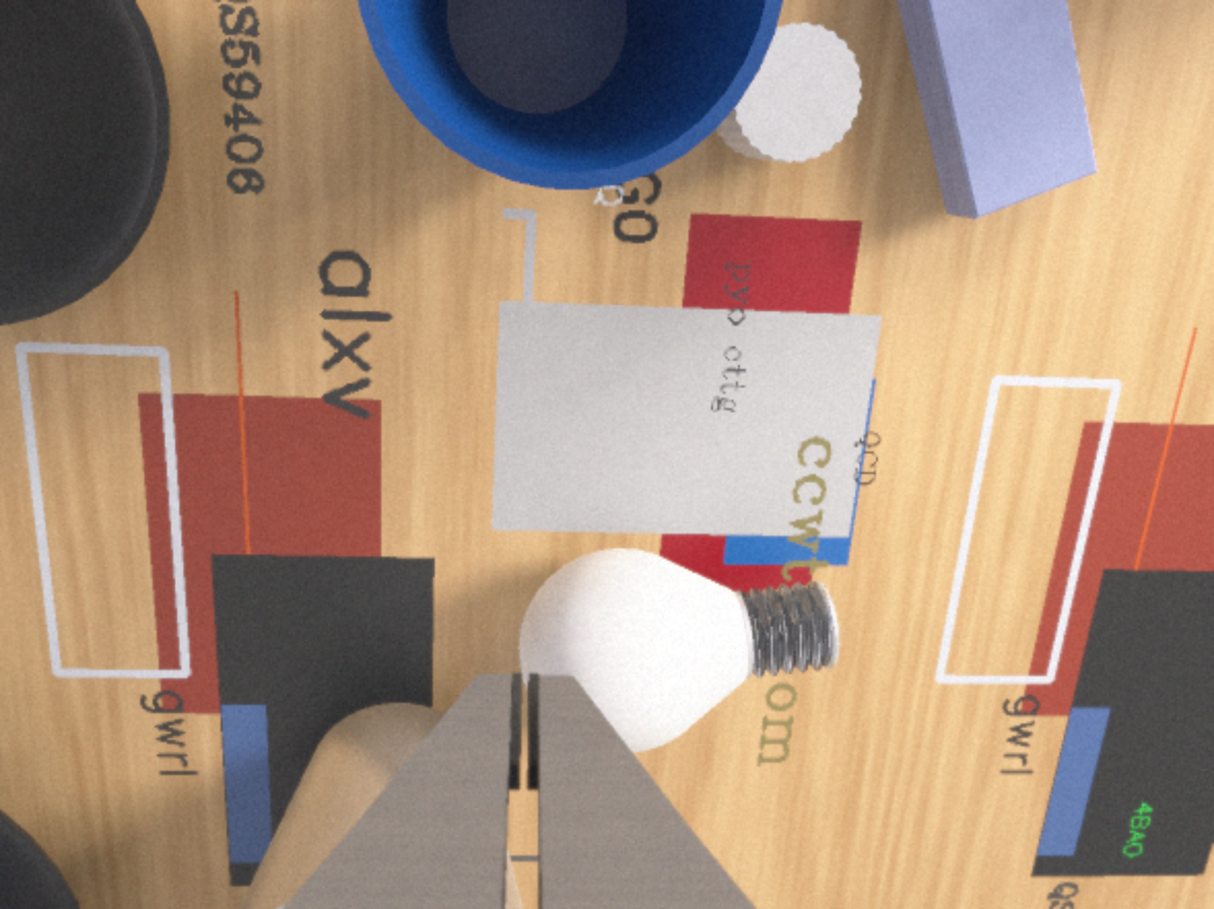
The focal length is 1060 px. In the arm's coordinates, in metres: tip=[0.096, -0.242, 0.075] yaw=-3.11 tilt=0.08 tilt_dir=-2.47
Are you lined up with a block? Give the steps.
Block: pixel (998, 99)
Going straight down, the gripper lands at: (496, 422)
Gap right in the picture ≈ 0.127 m
Gap up in the picture ≈ 0.090 m
Picture right, in the arm's axes = (cos(yaw), sin(yaw)) = (cos(-3.11), sin(-3.11)) = (-1.000, -0.032)
Picture up, in the arm's axes = (-sin(yaw), cos(yaw)) = (0.032, -1.000)
Move = gap right × picture right + gap up × picture up = 0.127 × (-1.000, -0.032) + 0.090 × (0.032, -1.000) = (-0.124, -0.094) m
New position = tip + move = (0.096, -0.242) + (-0.124, -0.094) = (-0.028, -0.336) m
Length of the move = √((-0.124)² + (-0.094)²) = 0.156 m
Lined up (within 0.02 m)? 0.156 ≥ 0.02, so no
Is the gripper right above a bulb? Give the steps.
Bulb: pixel (668, 637)
Going straight down, the gripper lands at: (496, 422)
Gap right in the picture ≈ 0.044 m
Gap up in the picture ≈ -0.043 m
Picture right, in the arm's axes = (cos(yaw), sin(yaw)) = (cos(-3.11), sin(-3.11)) = (-1.000, -0.032)
Picture up, in the arm's axes = (-sin(yaw), cos(yaw)) = (0.032, -1.000)
Move = gap right × picture right + gap up × picture up = 0.044 × (-1.000, -0.032) + (-0.043) × (0.032, -1.000) = (-0.045, 0.042) m
New position = tip + move = (0.096, -0.242) + (-0.045, 0.042) = (0.051, -0.200) m
Length of the move = √((-0.045)² + 0.042²) = 0.062 m
Lined up (within 0.02 m)? 0.062 ≥ 0.02, so no
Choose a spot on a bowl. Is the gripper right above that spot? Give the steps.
Bowl: pixel (21, 153)
Going straight down, the gripper lands at: (496, 422)
Gap right in the picture ≈ -0.120 m
Gap up in the picture ≈ 0.071 m
Picture right, in the arm's axes = (cos(yaw), sin(yaw)) = (cos(-3.11), sin(-3.11)) = (-1.000, -0.032)
Picture up, in the arm's axes = (-sin(yaw), cos(yaw)) = (0.032, -1.000)
Move = gap right × picture right + gap up × picture up = -0.120 × (-1.000, -0.032) + 0.071 × (0.032, -1.000) = (0.122, -0.067) m
New position = tip + move = (0.096, -0.242) + (0.122, -0.067) = (0.218, -0.309) m
Length of the move = √(0.122² + (-0.067)²) = 0.139 m
Lined up (within 0.02 m)? 0.139 ≥ 0.02, so no
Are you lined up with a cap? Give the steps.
Cap: pixel (796, 97)
Going straight down, the gripper lands at: (496, 422)
Gap right in the picture ≈ 0.071 m
Gap up in the picture ≈ 0.089 m
Picture right, in the arm's axes = (cos(yaw), sin(yaw)) = (cos(-3.11), sin(-3.11)) = (-1.000, -0.032)
Picture up, in the arm's axes = (-sin(yaw), cos(yaw)) = (0.032, -1.000)
Move = gap right × picture right + gap up × picture up = 0.071 × (-1.000, -0.032) + 0.089 × (0.032, -1.000) = (-0.068, -0.091) m
New position = tip + move = (0.096, -0.242) + (-0.068, -0.091) = (0.028, -0.333) m
Length of the move = √((-0.068)² + (-0.091)²) = 0.114 m
Lined up (within 0.02 m)? 0.114 ≥ 0.02, so no
